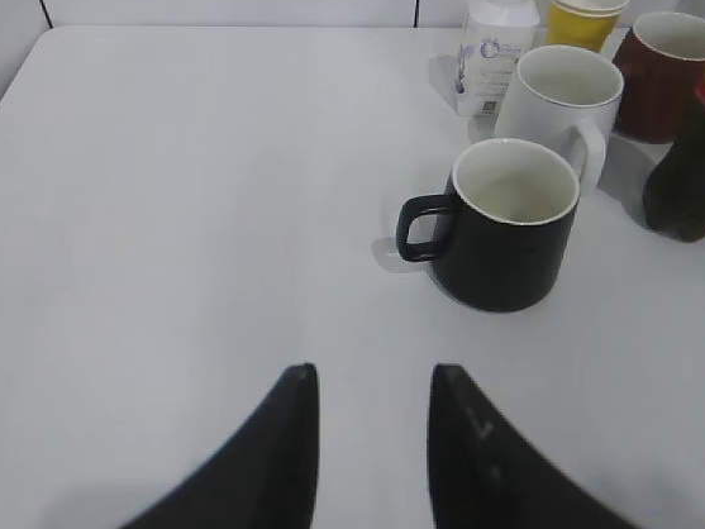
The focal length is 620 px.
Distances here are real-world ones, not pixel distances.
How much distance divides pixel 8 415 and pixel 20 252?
132mm

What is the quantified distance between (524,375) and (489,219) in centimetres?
10.4

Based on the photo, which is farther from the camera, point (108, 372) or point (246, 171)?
point (246, 171)

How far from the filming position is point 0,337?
40.9cm

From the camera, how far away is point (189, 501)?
74 millimetres

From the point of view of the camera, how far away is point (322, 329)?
41.5 cm

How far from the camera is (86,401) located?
38.0 cm

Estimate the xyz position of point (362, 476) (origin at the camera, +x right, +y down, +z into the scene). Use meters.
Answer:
(0.006, 0.118, 0.353)

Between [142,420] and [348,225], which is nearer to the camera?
[142,420]

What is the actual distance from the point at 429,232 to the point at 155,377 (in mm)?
219

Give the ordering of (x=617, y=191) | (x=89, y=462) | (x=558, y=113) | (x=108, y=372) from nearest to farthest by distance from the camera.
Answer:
1. (x=89, y=462)
2. (x=108, y=372)
3. (x=558, y=113)
4. (x=617, y=191)

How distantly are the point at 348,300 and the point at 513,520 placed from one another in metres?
0.36

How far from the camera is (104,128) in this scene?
54.8 cm

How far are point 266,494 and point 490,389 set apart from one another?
33.2 centimetres

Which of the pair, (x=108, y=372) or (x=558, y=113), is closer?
(x=108, y=372)

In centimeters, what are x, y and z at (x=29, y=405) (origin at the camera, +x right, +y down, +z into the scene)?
(-19.2, 8.4, 37.9)

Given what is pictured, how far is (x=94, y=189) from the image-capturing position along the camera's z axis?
0.50 m

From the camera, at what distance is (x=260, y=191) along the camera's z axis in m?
0.50

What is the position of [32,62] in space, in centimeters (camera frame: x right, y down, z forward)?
(-31.4, -19.8, 61.3)

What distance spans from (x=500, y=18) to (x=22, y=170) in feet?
1.34

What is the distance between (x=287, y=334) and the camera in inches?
16.23

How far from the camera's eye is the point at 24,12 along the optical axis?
618 millimetres

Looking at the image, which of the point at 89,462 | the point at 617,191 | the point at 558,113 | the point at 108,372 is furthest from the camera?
the point at 617,191
